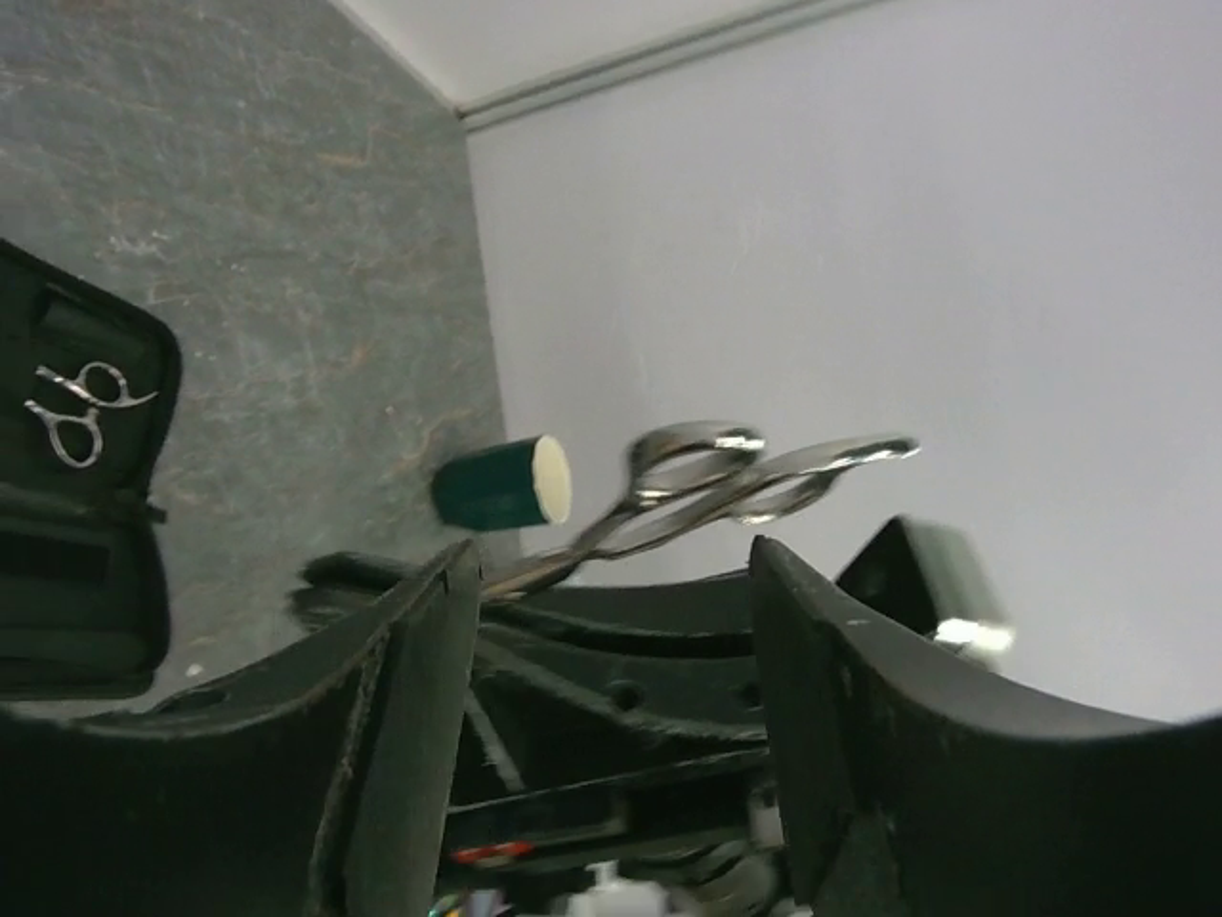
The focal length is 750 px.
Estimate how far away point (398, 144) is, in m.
0.748
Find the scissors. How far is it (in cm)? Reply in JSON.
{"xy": [79, 386], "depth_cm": 37.4}
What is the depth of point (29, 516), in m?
0.346
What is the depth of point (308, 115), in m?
0.616
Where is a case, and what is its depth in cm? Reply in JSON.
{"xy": [83, 577], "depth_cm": 36.0}
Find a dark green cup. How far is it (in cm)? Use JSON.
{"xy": [516, 486], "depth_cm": 66.6}
